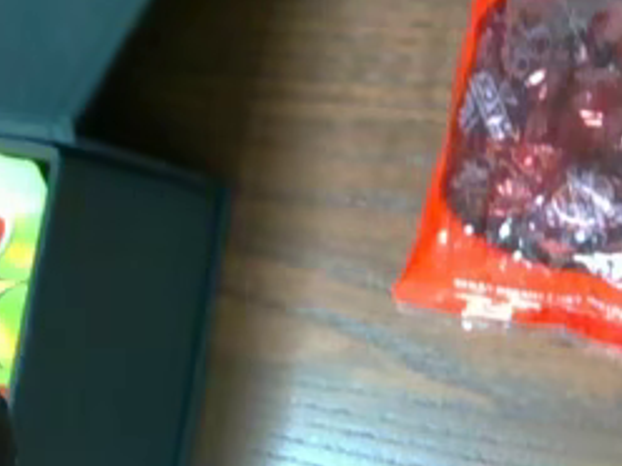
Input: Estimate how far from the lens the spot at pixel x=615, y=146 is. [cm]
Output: 19.5 cm.
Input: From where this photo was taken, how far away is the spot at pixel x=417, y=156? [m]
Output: 0.243 m.
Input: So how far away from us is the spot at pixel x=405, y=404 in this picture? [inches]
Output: 9.4 in.
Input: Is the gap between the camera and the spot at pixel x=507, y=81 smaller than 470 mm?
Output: Yes.
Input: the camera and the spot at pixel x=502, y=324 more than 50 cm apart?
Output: No.
